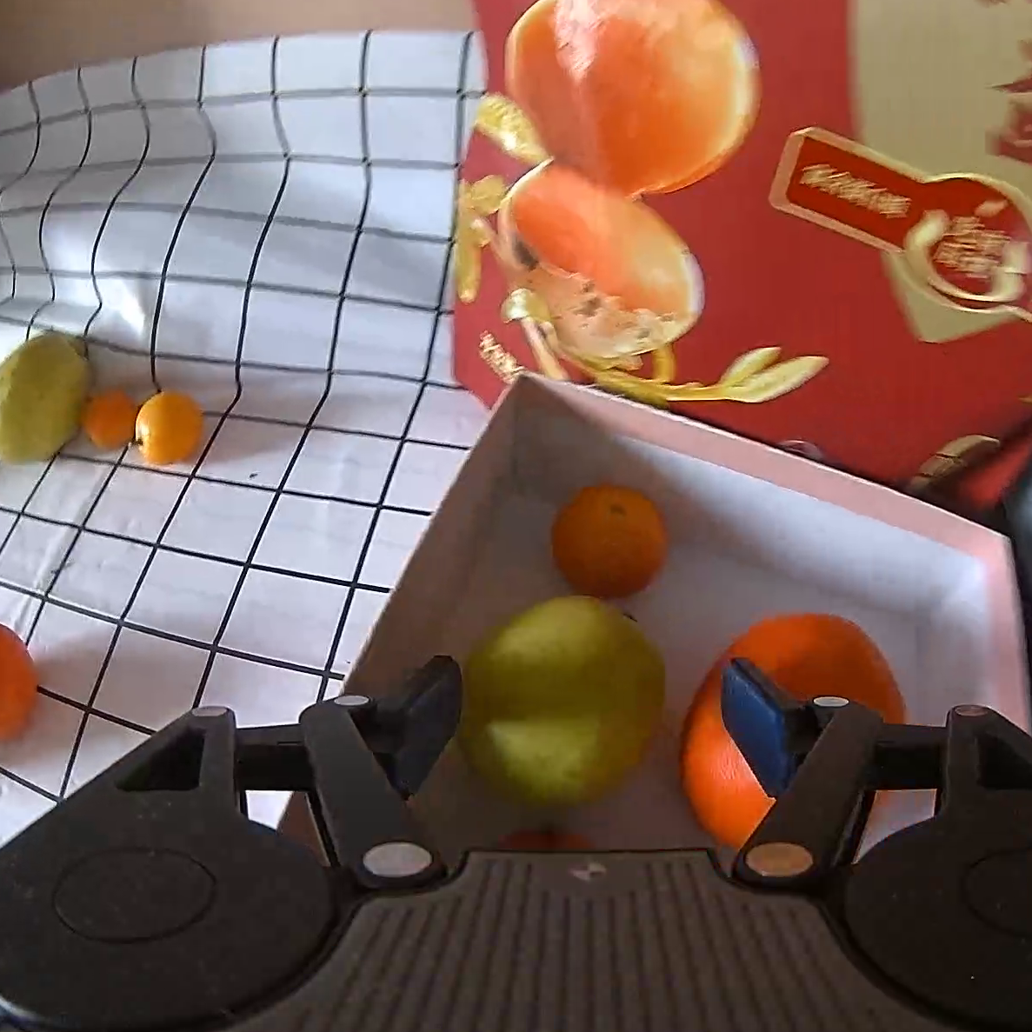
Which image half, right or left, should the arm drop a lid in so it shares a side with the glossy orange seen at (826,653)?
Answer:
right
If the pink cardboard box seen at (974,575) were pushed a little toward the right edge of the frame, would it get farther from the centre?
Answer:
yes
If the picture were rotated 90 degrees to the right, would the glossy orange seen at (826,653) sit below or above the smooth yellow-green pear?
Answer:
below
